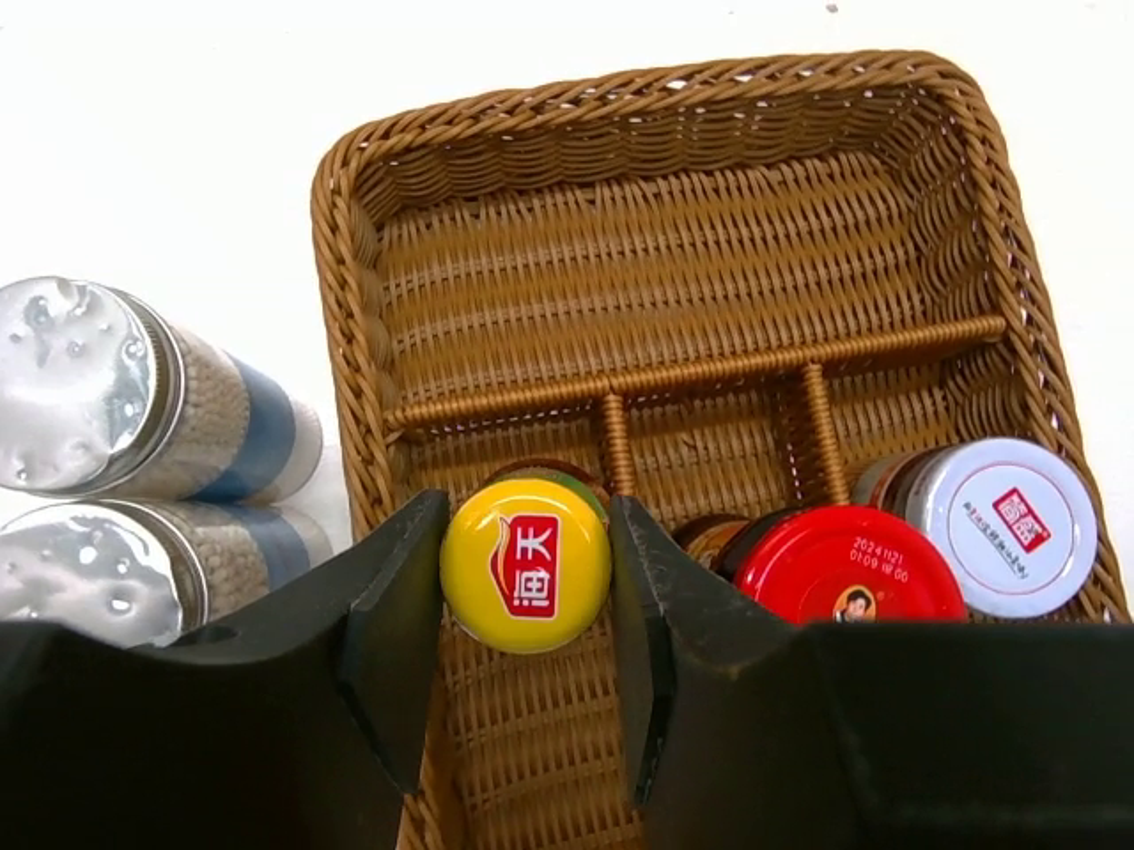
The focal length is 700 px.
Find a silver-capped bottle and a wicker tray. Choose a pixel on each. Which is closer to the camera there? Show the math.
Silver-capped bottle: pixel (119, 406), depth ≈ 17.7 cm
Wicker tray: pixel (718, 284), depth ≈ 33.9 cm
Compare the depths: 17.7 < 33.9
Answer: silver-capped bottle
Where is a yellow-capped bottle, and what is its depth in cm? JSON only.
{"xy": [525, 549], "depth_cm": 12.9}
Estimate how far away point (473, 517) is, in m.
0.130
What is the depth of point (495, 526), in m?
0.129
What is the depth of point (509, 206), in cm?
33.4
